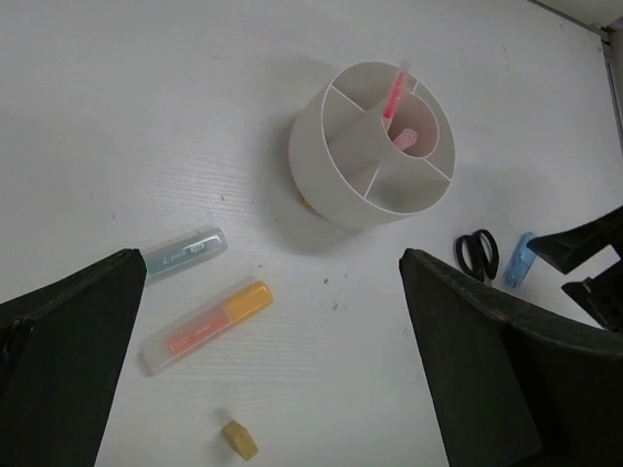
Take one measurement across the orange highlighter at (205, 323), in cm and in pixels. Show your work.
Actual span ≈ 11.7 cm
Edge pixels: (144, 360), (266, 287)
Span in pixels = √((266 − 144)² + (360 − 287)²) = 142 px
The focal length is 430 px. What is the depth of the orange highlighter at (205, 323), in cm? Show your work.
Distance from the camera = focal length × actual span / span in pixels = 430 × 11.7 / 142 = 35.4 cm
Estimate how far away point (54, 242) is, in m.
0.340
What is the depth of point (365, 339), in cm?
43.7
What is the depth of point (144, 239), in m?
0.369
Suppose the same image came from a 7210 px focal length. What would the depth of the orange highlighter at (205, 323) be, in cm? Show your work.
Distance from the camera = focal length × actual span / span in pixels = 7210 × 11.7 / 142 = 594.1 cm
